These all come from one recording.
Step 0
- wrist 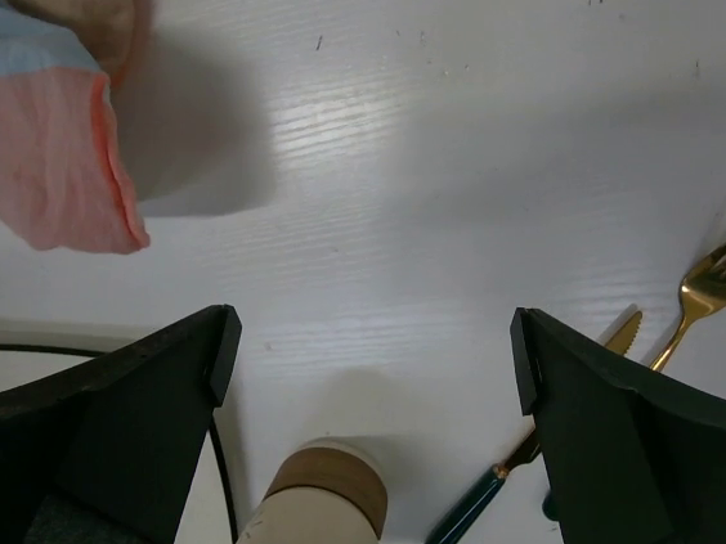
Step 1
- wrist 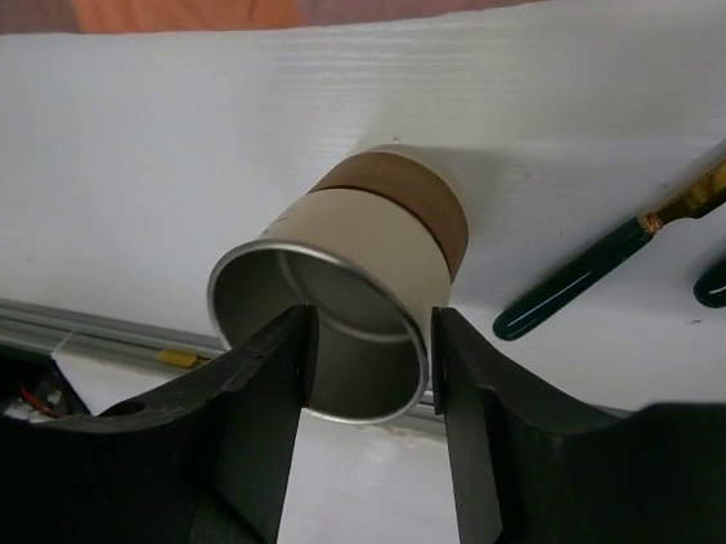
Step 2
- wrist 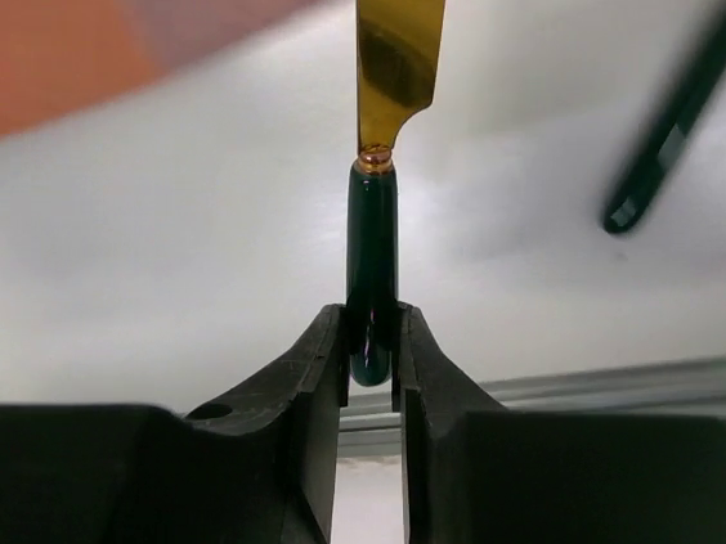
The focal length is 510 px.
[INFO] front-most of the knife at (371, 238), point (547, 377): The knife at (371, 238).
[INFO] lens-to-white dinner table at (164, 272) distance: 261mm.
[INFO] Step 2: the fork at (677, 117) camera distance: 154mm.
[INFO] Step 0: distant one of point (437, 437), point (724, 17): Point (437, 437).
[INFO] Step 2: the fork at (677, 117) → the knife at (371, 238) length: 113mm.
